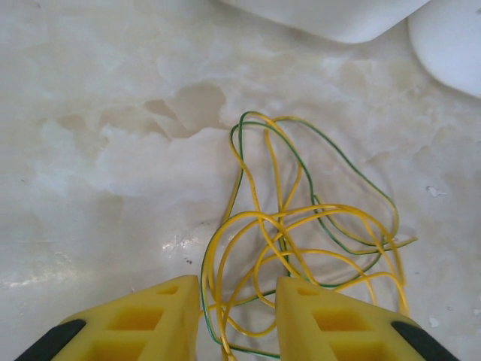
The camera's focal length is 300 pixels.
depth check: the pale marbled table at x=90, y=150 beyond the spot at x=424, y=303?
no

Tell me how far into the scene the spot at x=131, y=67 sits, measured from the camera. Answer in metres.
about 0.136 m

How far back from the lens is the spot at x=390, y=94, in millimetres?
about 192 mm

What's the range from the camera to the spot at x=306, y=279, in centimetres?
about 14.4 cm

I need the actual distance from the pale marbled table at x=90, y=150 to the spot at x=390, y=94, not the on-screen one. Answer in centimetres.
about 18.2 cm

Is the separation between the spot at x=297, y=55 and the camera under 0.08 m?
no

